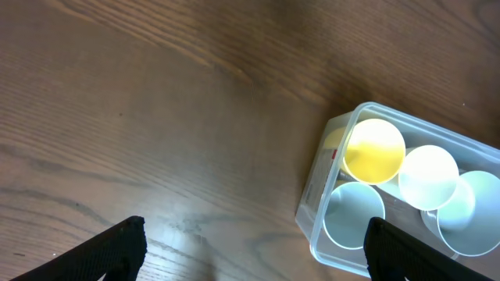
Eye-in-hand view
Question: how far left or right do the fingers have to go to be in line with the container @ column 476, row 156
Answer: 29.7 centimetres to the right

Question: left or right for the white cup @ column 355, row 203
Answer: right

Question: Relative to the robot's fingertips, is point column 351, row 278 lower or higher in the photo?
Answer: lower

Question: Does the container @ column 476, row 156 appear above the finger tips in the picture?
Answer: yes

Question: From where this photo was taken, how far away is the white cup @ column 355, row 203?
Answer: 31.6 centimetres

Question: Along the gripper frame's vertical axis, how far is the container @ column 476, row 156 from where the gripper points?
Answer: 9.0 centimetres down

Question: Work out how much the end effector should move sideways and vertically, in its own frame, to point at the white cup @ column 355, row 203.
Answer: 13.0 centimetres to the right / 13.6 centimetres down

